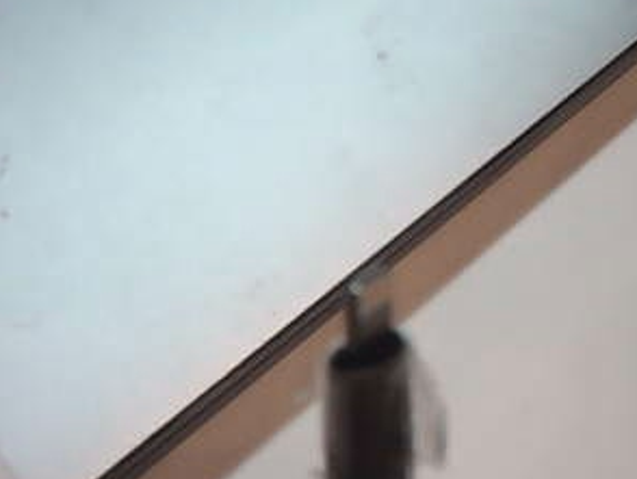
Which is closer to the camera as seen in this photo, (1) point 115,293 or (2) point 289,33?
(1) point 115,293

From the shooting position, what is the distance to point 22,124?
0.655 feet

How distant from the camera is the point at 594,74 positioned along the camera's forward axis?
8.58 inches

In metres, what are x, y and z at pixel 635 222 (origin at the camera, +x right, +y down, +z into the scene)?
(0.074, -0.004, 0.223)

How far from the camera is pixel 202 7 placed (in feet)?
0.706

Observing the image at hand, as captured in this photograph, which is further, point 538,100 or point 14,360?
point 538,100

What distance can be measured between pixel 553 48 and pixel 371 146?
0.052 metres

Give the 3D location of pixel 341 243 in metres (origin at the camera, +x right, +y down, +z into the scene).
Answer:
(0.004, 0.001, 0.195)

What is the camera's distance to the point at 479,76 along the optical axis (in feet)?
0.704

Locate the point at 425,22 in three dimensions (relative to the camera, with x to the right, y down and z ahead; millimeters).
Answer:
(24, -49, 219)

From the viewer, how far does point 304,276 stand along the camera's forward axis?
7.53 inches

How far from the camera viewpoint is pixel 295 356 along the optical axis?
203mm

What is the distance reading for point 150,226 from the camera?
0.633 ft

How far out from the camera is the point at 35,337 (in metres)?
0.182

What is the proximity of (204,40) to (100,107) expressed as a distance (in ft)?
0.086

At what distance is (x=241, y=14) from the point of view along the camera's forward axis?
0.215 meters

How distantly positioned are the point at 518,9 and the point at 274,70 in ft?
0.197

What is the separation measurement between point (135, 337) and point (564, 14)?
121 mm

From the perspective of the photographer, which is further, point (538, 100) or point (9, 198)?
point (538, 100)

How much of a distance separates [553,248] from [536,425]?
0.136 ft

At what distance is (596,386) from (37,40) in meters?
0.136
